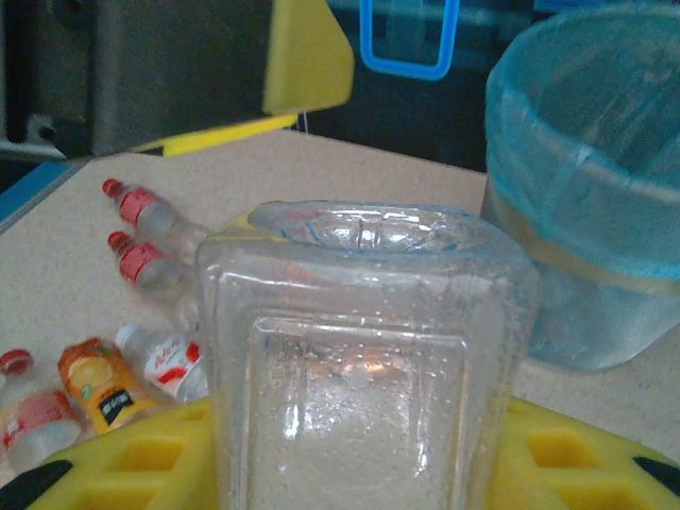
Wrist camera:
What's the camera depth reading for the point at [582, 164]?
255 mm
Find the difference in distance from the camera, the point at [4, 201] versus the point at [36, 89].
644 mm
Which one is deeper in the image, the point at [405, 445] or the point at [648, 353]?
the point at [648, 353]
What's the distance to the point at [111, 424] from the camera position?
396 mm
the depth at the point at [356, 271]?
63 mm
